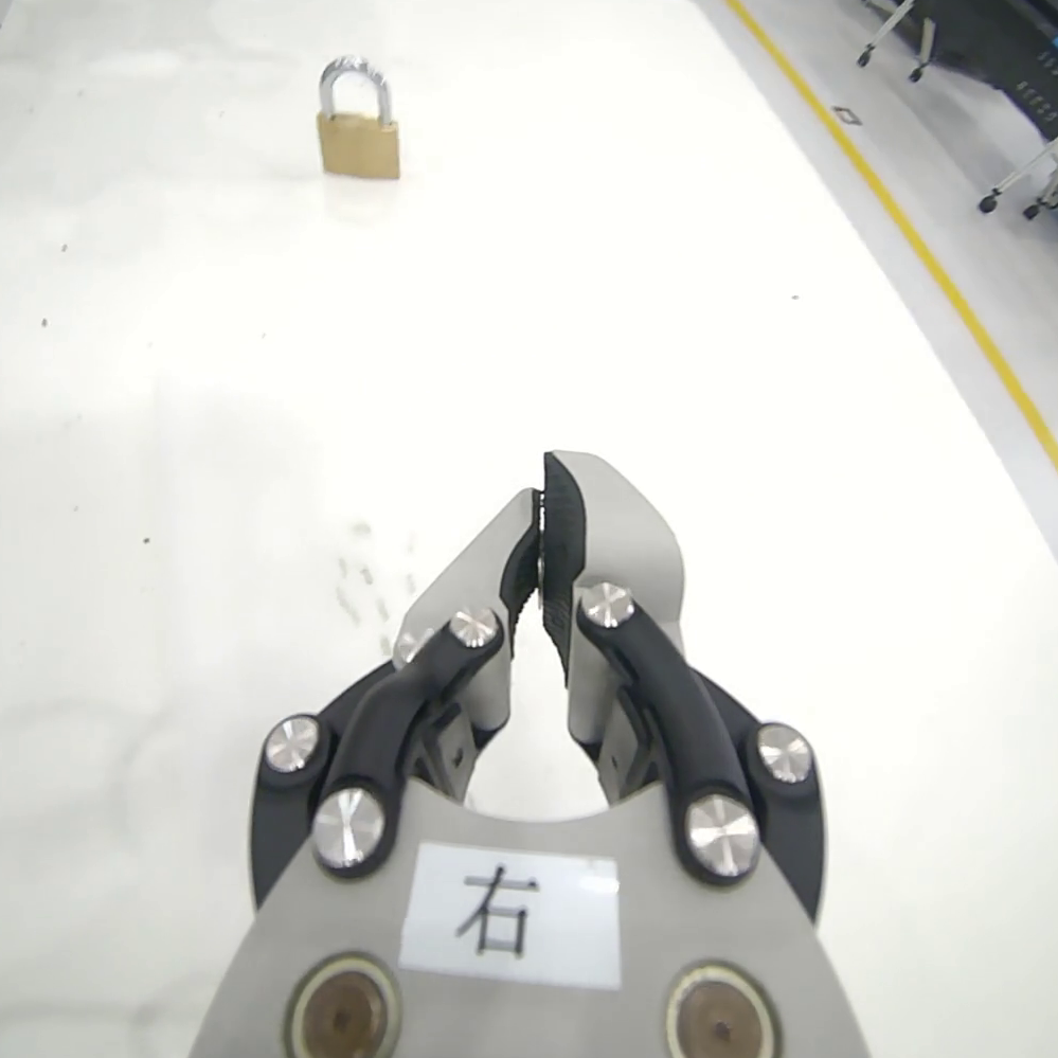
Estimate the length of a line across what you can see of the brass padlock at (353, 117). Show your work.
Actual size ≈ 4.0 cm
Endpoints: (318, 117), (391, 117)
Apparent size = 391 - 318 = 73 px
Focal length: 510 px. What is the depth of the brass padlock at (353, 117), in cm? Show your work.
Depth = focal length * actual size / apparent size = 510 * 4.0 / 73 = 27.9 cm
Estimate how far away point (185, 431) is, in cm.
21.9
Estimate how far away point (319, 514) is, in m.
0.215
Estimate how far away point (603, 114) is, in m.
0.381
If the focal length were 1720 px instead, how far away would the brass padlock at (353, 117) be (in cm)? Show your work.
Depth = focal length * actual size / apparent size = 1720 * 4.0 / 73 = 94.2 cm
